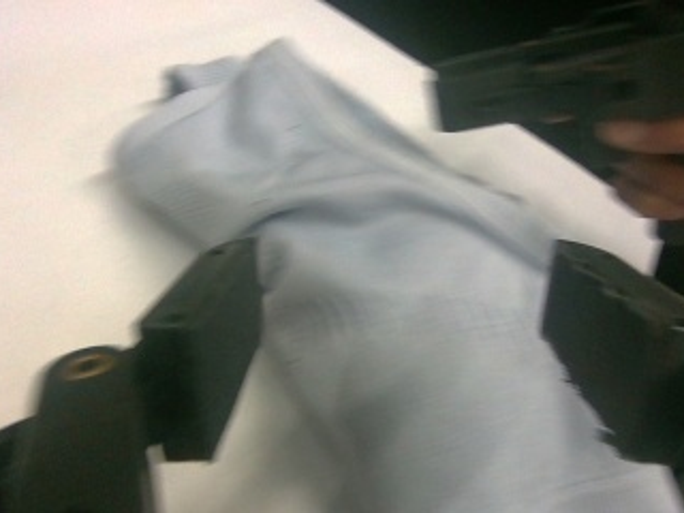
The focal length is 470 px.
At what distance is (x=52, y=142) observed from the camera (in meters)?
0.245

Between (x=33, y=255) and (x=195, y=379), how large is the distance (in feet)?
0.569

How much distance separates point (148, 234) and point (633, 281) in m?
0.205

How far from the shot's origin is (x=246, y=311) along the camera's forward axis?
9.0cm

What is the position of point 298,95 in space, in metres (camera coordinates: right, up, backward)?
(-0.023, 0.086, -0.249)

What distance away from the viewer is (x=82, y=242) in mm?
213

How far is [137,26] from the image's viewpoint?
334mm

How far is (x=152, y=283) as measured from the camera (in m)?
0.210

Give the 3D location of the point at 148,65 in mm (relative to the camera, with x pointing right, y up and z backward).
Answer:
(-127, 126, -309)

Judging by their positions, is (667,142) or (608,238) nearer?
(667,142)

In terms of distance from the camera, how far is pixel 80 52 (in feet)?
0.976

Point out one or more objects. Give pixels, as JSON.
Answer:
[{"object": "cloth", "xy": [390, 311]}]

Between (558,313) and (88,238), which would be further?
(88,238)

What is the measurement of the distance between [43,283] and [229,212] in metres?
0.081

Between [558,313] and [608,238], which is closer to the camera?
[558,313]

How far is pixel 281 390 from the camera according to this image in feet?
0.638

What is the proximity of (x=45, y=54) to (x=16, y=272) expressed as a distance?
165mm

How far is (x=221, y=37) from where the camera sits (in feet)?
1.170
